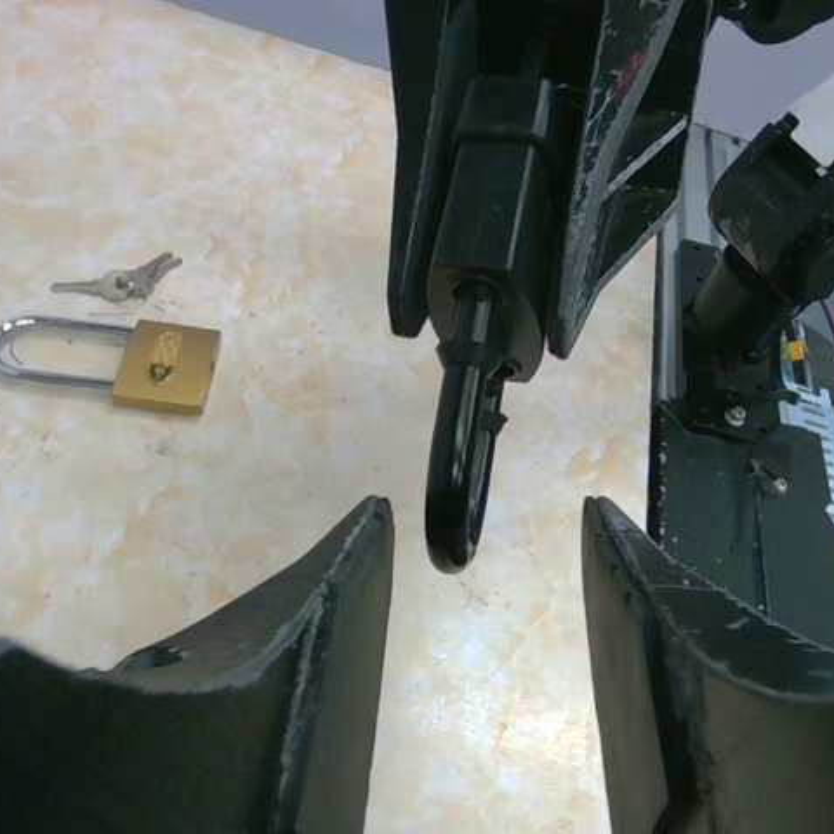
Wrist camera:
### What's the lateral misalignment of the brass padlock seen at [165, 365] relative to the jaws?
[a] 17.3 centimeters left
[b] 17.3 centimeters right
[a] 17.3 centimeters left

### What's the range from the camera to the black padlock seen at [496, 207]?
[a] 7.3 centimeters
[b] 14.9 centimeters
[b] 14.9 centimeters

### Left/right offset of the shackle seen at [459, 468] with respect to the end effector?
0.5 centimeters left.

### How far do I need to slide sideways to line up with the black padlock seen at [496, 207]?
0.2 centimeters right.

### Would the hand remain short of the brass padlock seen at [165, 365] following a 14 centimeters forward move along its axis?
[a] Yes
[b] No
[a] Yes

